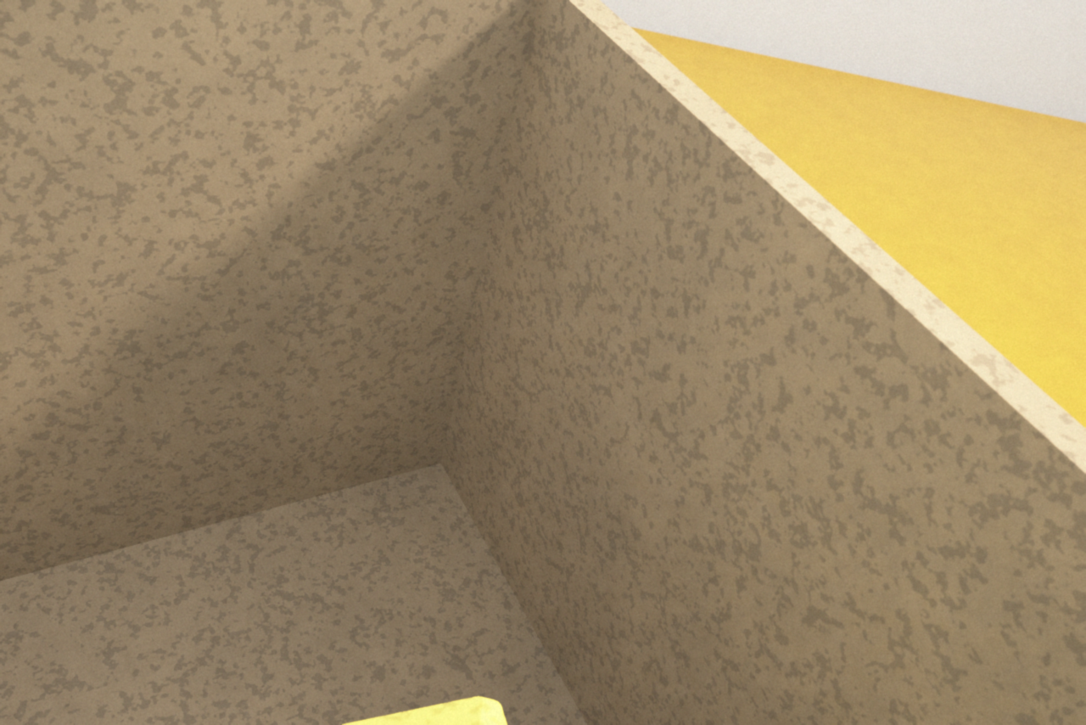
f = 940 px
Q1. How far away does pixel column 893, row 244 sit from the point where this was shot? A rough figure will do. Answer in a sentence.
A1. It's about 89 inches away.

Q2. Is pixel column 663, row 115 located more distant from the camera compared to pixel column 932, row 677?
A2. Yep

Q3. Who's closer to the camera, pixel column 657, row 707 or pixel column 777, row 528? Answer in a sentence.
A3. Pixel column 777, row 528 is nearer.

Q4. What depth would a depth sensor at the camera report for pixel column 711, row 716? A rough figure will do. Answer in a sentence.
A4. It's about 8 inches away.

